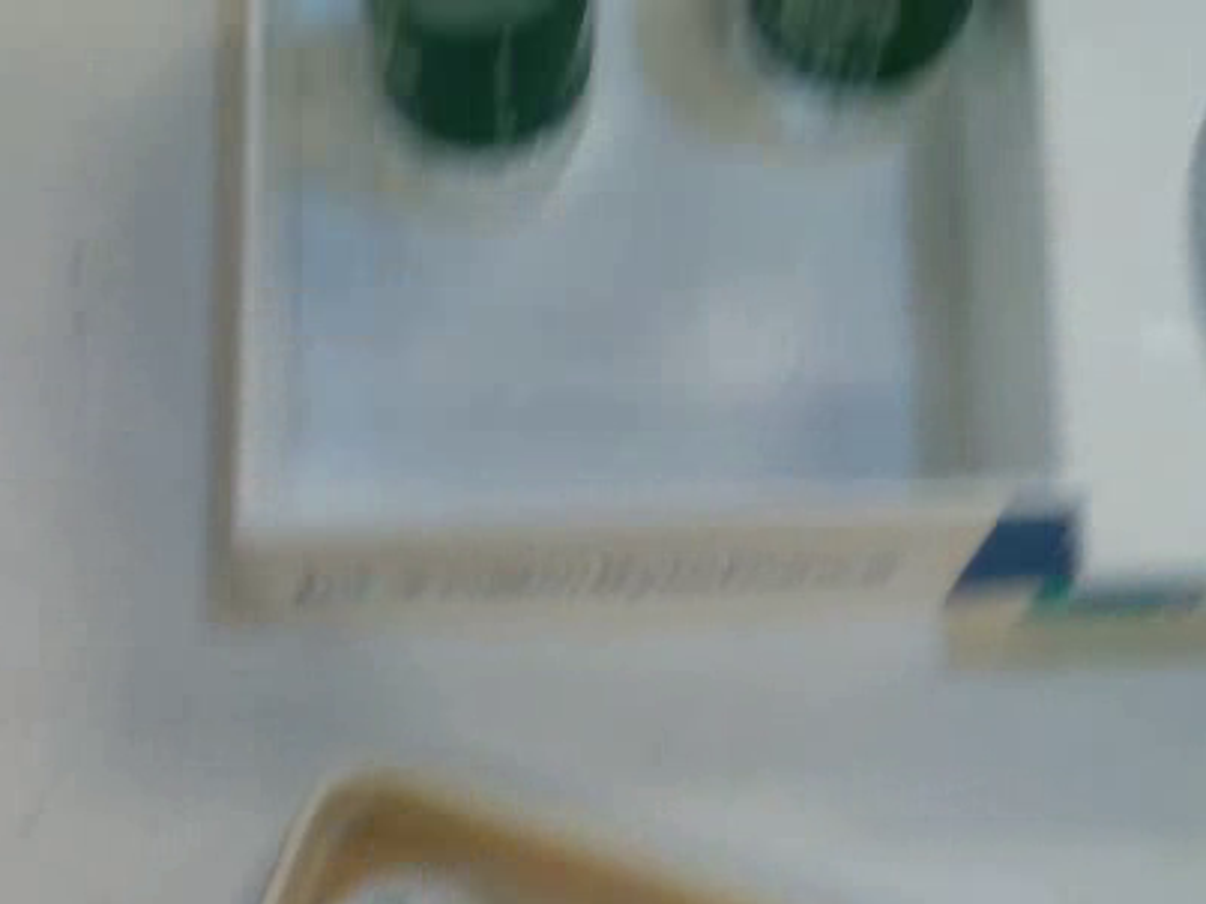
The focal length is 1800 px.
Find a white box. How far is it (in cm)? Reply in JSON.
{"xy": [896, 360], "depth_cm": 50.2}
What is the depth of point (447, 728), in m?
0.489
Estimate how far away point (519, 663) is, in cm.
49.2
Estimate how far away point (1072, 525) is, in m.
0.423
